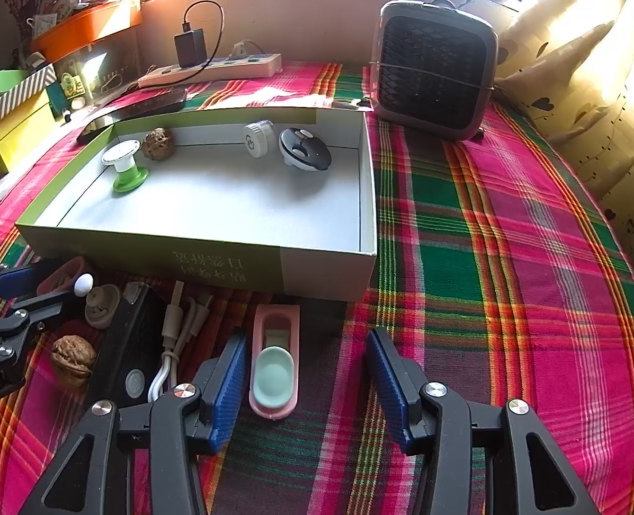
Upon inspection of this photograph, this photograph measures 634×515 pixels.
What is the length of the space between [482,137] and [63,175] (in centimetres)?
41.3

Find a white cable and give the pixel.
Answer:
(173, 322)

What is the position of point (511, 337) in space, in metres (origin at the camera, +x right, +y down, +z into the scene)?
(0.103, 0.042, 0.126)

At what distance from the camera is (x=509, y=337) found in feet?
0.41

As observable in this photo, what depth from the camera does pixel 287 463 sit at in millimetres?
92

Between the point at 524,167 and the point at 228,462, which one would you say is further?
the point at 524,167

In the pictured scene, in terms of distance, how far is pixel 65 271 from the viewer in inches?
4.97

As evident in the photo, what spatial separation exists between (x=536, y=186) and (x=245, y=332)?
11.14 inches

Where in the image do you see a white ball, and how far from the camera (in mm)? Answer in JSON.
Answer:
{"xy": [84, 285], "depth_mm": 104}

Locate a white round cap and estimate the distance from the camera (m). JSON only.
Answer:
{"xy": [257, 137], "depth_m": 0.195}

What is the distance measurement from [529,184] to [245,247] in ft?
0.86

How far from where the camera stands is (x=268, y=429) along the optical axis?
101mm

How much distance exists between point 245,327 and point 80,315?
3.91 inches

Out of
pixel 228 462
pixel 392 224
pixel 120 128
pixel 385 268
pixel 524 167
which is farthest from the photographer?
pixel 524 167

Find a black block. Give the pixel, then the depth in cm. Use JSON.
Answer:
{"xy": [128, 345], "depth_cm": 9.4}

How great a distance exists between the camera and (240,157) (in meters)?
0.21

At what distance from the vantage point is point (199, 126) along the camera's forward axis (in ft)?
0.71

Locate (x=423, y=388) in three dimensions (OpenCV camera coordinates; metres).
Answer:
(0.032, 0.039, 0.078)

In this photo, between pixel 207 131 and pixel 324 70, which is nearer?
pixel 207 131

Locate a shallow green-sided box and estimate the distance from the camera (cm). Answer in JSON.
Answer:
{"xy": [323, 269], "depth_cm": 11.7}

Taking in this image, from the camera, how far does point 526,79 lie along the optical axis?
0.32 m

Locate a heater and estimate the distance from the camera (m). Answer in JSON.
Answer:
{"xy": [433, 72], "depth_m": 0.205}

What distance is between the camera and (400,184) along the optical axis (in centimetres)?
20.2
